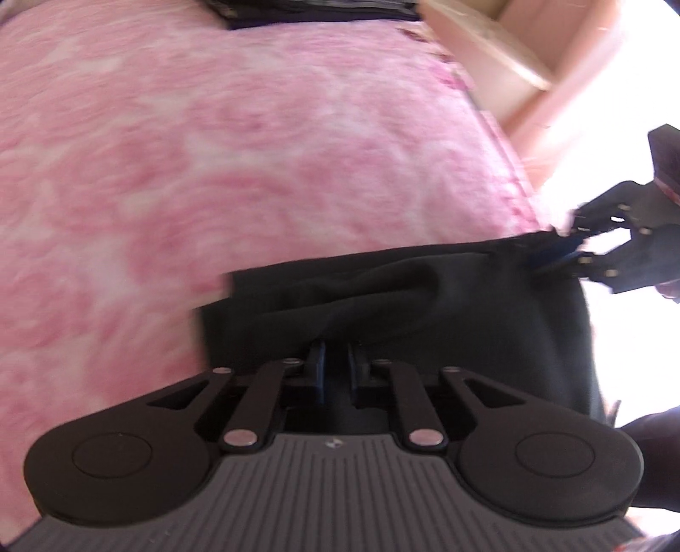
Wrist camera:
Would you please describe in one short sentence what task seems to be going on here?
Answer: Two grippers seem to be handling a dark piece of fabric, perhaps to fold or spread it.
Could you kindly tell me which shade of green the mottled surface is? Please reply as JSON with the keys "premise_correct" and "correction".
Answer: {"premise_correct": false, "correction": "The mottled surface is pink and white, not green."}
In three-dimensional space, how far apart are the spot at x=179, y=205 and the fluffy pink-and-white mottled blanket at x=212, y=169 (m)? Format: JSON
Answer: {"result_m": 0.034}
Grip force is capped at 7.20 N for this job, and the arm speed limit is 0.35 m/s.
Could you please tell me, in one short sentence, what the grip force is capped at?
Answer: The grip force is capped at 7.20 N.
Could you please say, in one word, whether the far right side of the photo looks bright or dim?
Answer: Bright
